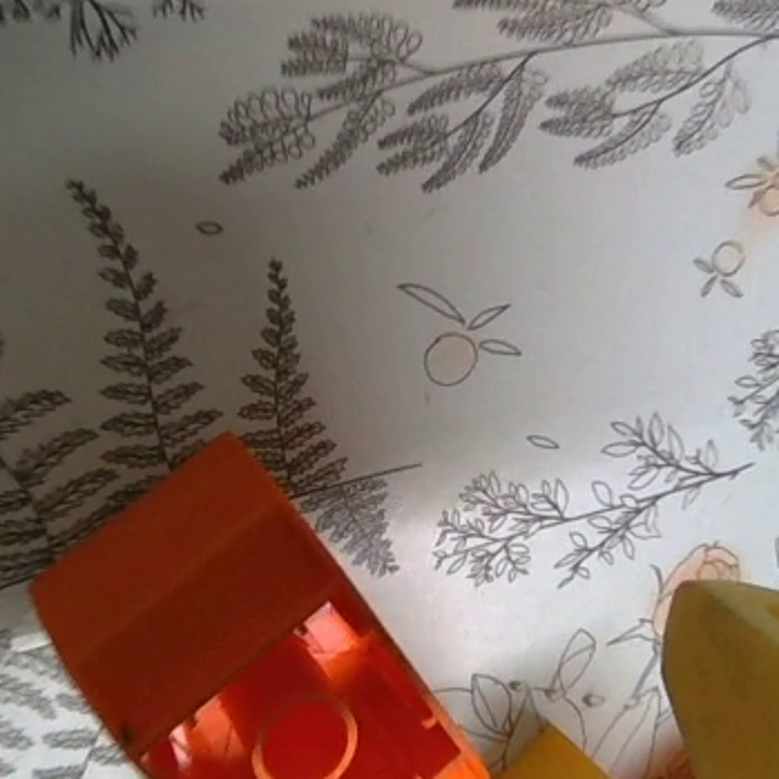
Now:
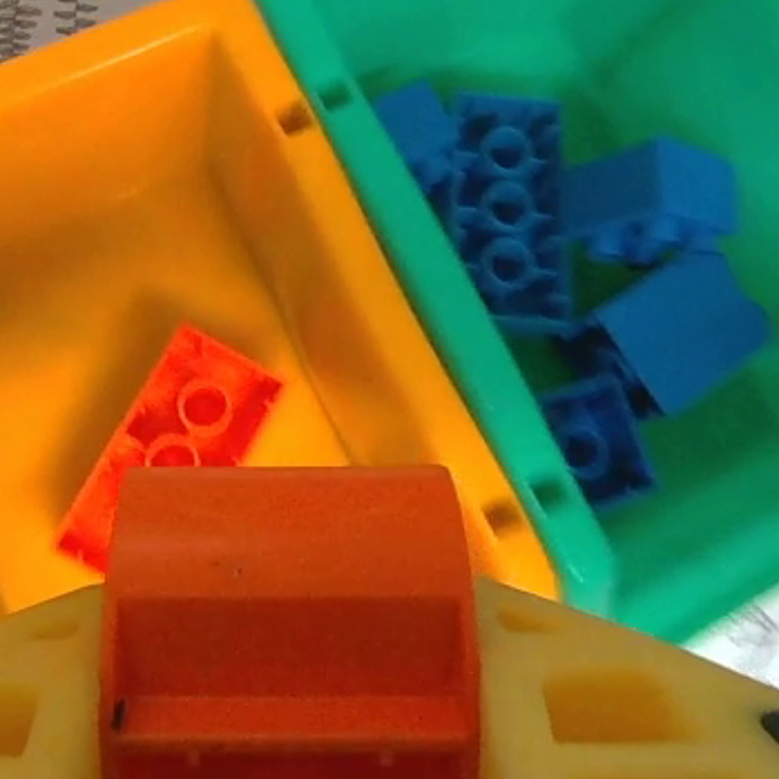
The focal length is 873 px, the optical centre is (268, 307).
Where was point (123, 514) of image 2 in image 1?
moved
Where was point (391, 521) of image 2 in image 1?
moved
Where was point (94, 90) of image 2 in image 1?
out of view
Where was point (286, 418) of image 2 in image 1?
out of view
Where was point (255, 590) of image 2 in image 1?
moved
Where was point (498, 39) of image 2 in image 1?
out of view
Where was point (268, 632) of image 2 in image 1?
moved
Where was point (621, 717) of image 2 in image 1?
on the gripper
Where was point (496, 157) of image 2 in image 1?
out of view
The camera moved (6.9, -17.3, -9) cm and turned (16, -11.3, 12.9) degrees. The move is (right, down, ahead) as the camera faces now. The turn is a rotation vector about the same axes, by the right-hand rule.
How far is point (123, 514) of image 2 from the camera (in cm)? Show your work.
Match in image 1: it moved, so can't triangulate
Depth by eye: about 8.1 cm
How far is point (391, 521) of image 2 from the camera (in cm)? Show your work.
Match in image 1: it moved, so can't triangulate
Depth by eye: about 8.0 cm
